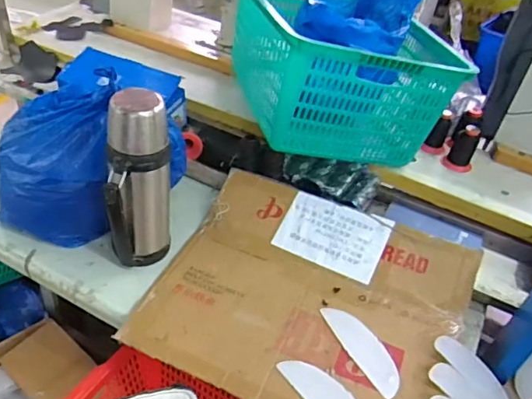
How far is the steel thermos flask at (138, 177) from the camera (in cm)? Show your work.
Endpoints: (138, 88), (138, 266)
True span ≈ 31.4 cm
Apparent span = 266 − 88 = 178 px
Focal length ≈ 510 px
Distance = focal length × true span / apparent span = 510 × 31.4 / 178 = 90.0 cm
